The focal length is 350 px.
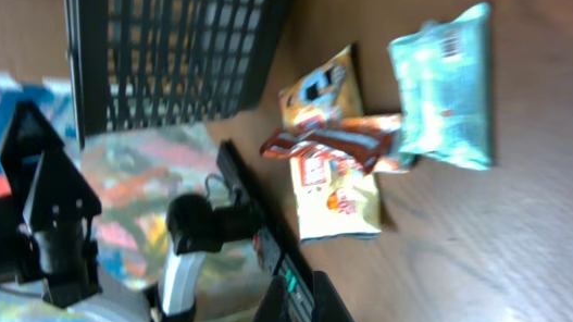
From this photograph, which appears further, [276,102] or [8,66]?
[8,66]

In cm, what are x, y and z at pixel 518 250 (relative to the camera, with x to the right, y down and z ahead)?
(17.8, 6.9, 26.5)

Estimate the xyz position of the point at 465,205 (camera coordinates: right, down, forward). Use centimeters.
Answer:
(15.5, 3.8, 30.0)

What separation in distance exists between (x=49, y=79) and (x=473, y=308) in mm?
1009

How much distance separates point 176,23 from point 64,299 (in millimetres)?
394

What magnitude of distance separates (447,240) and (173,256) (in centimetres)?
41.8

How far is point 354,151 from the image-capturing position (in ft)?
1.11

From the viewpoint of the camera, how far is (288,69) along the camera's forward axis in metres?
0.54

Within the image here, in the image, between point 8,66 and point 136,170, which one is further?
point 136,170

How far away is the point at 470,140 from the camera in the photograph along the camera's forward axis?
0.28 m

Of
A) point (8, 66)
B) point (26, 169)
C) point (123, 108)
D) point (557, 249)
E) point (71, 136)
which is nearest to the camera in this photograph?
point (557, 249)

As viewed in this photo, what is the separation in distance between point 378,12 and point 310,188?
207 mm

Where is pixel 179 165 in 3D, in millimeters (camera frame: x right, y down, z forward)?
(-362, 17, 1204)

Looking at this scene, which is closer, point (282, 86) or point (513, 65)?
point (513, 65)

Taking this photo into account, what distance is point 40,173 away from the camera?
1.204ft

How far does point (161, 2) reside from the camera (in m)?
0.42

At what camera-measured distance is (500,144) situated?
27.2 centimetres

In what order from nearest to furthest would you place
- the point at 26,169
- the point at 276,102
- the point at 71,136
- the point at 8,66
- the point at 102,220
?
the point at 26,169
the point at 276,102
the point at 8,66
the point at 71,136
the point at 102,220

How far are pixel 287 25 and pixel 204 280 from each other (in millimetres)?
1093

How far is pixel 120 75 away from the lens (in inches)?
17.88

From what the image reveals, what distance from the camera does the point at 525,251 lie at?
0.851ft

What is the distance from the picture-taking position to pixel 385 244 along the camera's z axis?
38.2 centimetres

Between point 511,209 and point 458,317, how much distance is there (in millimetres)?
113
